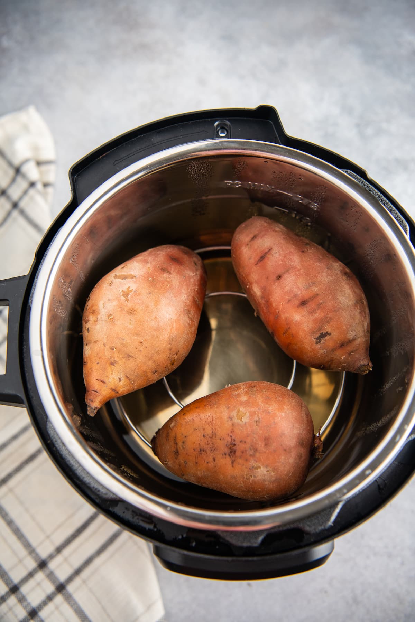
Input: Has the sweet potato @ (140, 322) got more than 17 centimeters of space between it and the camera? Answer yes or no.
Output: Yes.
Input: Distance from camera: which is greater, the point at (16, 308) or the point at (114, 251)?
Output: The point at (114, 251).
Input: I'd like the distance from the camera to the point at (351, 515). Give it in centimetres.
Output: 37.6 centimeters.
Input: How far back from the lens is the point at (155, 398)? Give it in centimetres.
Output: 48.9 centimeters.
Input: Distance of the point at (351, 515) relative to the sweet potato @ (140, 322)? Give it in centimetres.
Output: 18.4 centimeters.
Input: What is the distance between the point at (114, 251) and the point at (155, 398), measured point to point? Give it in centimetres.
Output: 12.3 centimeters.
